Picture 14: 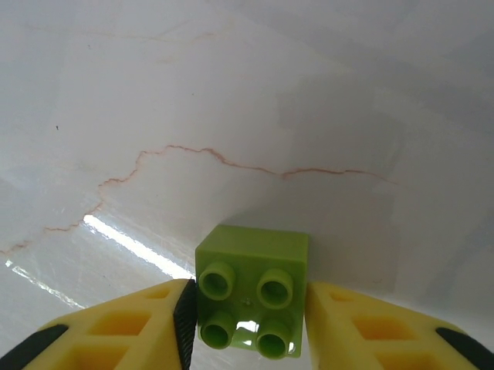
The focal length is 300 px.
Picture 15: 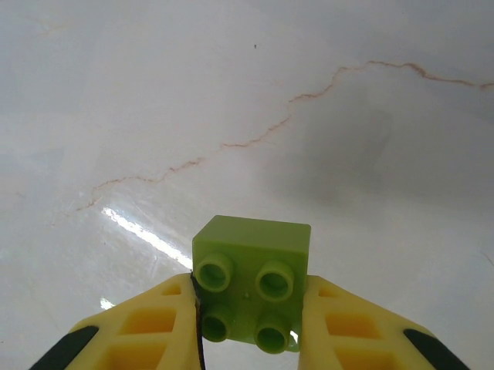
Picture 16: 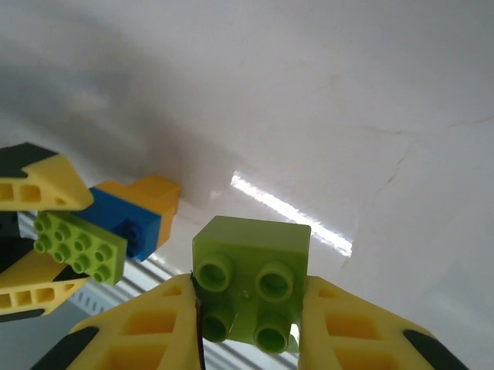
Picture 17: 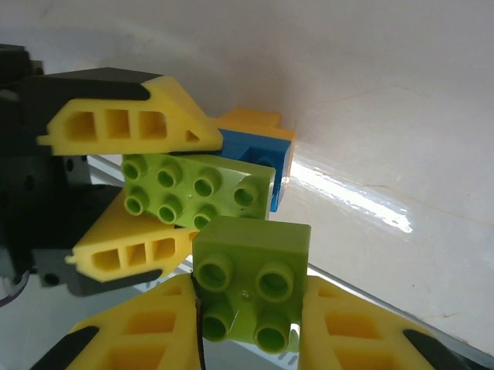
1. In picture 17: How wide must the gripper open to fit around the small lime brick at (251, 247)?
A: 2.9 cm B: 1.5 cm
A
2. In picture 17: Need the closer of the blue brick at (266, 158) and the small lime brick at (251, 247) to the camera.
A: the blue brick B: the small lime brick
B
